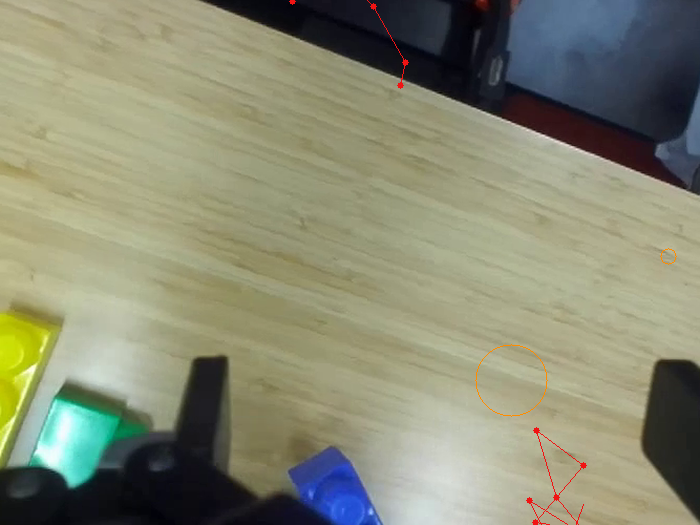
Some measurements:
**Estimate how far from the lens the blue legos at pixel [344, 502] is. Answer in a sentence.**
I'd say 0.387 m.

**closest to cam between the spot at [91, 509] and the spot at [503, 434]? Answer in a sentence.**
The closer one is the spot at [91, 509].

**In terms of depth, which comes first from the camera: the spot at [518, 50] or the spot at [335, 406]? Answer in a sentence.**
The spot at [335, 406] is closer.

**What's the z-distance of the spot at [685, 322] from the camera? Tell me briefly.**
Estimated at 0.542 m.

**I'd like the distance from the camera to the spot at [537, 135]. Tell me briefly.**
About 0.506 m from the camera.

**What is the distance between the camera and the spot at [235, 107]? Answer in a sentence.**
I'd estimate 0.457 m.

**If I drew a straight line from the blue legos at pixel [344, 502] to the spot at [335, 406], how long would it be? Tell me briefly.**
Estimated: 0.096 m.

